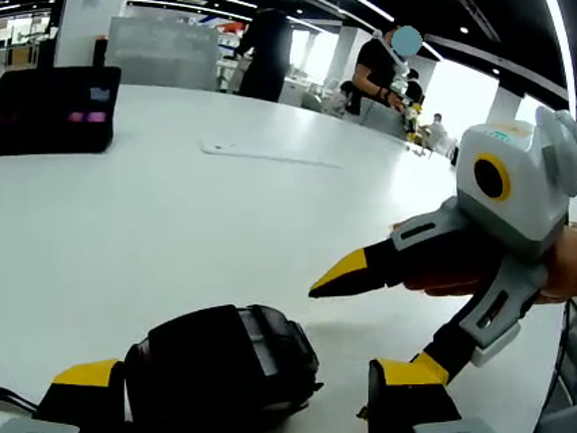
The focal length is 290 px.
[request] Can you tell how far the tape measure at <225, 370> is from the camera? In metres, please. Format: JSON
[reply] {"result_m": 0.086}
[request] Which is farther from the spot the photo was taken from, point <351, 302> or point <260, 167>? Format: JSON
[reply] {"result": "point <260, 167>"}
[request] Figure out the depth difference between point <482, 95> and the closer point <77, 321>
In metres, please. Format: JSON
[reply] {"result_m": 3.964}
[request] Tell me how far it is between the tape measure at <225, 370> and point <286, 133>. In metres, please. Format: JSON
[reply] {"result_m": 0.701}
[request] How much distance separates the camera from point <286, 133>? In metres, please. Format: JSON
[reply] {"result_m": 0.732}
